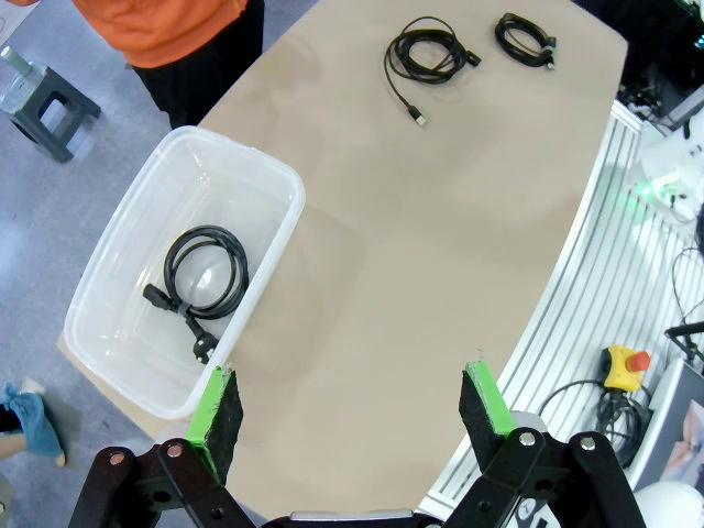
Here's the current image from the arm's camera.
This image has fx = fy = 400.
Compared with pixel (389, 415), pixel (131, 78) is farther from the lens by 111.6 cm.
From the look of it, pixel (85, 220) is 149.3 cm from the camera.
The distance between the lens and pixel (25, 235) is 148.2 cm.
Seen from the camera, pixel (169, 141) lies at a depth of 46.3 cm.
From the lens, pixel (417, 339) is about 53.5 cm away.
The estimated depth of pixel (169, 169) from the camera is 48.9 cm.
The Euclidean distance from pixel (25, 235) to pixel (169, 169) measures 166.6 cm.
